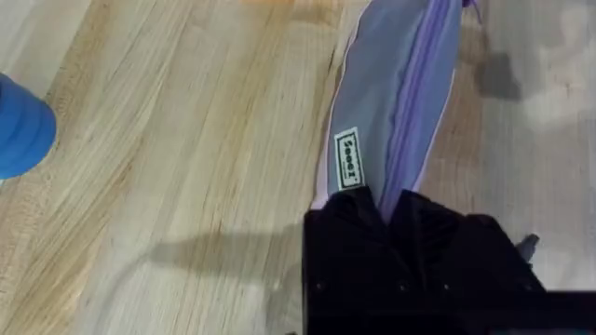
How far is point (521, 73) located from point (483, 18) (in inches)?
2.54

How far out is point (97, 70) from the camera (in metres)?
0.294

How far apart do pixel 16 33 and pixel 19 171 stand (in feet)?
0.438

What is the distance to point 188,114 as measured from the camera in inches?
11.20

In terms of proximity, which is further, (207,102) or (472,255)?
(207,102)

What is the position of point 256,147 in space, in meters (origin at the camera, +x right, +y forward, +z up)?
(-0.032, 0.278, 0.019)

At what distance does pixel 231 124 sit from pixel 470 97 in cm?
20.8

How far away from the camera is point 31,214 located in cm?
25.8

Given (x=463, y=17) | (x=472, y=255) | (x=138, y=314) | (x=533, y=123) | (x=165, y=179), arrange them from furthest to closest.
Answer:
1. (x=463, y=17)
2. (x=533, y=123)
3. (x=165, y=179)
4. (x=138, y=314)
5. (x=472, y=255)

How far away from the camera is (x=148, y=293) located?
24.4 centimetres

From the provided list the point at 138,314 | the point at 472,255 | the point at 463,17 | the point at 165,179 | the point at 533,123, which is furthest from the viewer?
the point at 463,17

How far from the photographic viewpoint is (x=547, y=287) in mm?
253

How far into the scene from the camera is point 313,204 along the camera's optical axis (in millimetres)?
265

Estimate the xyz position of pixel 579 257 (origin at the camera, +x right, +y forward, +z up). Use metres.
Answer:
(0.218, 0.259, -0.066)

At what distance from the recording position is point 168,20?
1.018 feet

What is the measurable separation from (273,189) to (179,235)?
0.260 ft

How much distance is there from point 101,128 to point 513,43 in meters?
0.372

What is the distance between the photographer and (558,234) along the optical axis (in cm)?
26.4

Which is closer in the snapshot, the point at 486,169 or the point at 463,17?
the point at 486,169

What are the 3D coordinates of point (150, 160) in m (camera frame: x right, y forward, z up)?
(-0.116, 0.272, 0.008)

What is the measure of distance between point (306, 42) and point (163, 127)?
0.147 meters

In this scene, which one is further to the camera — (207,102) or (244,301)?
(207,102)

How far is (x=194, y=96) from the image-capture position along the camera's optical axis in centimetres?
28.9
